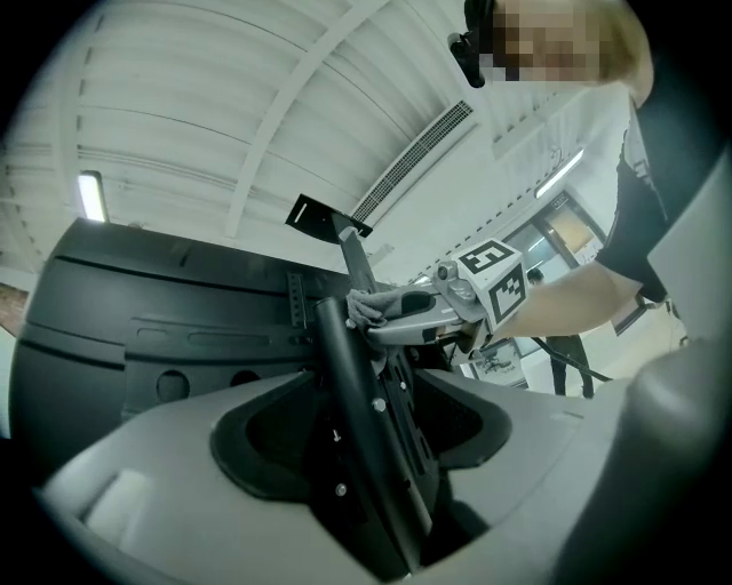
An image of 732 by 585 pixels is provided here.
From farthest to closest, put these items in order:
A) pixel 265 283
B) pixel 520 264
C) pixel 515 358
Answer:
1. pixel 515 358
2. pixel 265 283
3. pixel 520 264

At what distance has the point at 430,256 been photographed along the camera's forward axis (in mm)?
3151

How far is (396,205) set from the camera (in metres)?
1.483

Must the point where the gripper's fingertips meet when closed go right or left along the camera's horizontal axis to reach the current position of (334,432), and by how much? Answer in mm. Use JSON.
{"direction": "left", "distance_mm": 43}

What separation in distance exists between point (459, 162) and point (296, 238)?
177.0 cm

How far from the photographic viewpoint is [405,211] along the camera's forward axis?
5.140ft

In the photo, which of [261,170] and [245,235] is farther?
[245,235]

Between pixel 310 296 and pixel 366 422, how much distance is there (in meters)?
0.270

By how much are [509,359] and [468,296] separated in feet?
12.714

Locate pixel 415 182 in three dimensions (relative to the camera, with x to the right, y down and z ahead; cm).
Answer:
(43.4, -91.9, 133.3)

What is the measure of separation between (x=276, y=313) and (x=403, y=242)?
189.7cm

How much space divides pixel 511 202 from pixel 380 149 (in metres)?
2.824

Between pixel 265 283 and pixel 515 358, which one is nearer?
pixel 265 283

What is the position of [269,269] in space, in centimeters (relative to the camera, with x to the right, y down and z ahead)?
(-20.5, -4.0, 34.0)

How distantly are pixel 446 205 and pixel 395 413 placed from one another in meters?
1.961

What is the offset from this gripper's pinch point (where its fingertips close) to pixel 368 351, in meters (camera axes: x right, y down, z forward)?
(-0.004, 0.024, 0.093)

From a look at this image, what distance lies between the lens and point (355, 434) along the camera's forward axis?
14.1 centimetres

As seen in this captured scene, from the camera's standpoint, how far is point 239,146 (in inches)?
33.53

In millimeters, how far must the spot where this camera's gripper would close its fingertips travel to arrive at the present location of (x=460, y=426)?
66

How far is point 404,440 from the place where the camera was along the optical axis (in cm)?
19.8

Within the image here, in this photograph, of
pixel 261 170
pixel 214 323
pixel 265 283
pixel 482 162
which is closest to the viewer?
pixel 214 323

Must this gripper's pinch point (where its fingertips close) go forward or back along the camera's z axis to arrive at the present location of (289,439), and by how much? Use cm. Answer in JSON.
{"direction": "back", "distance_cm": 5.3}

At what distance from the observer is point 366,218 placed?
4.928ft

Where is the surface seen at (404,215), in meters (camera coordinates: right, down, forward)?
(0.380, -0.716, 1.607)

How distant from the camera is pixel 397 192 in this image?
1370 millimetres

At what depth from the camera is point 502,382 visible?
105.34 inches

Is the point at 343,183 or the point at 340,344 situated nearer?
the point at 340,344
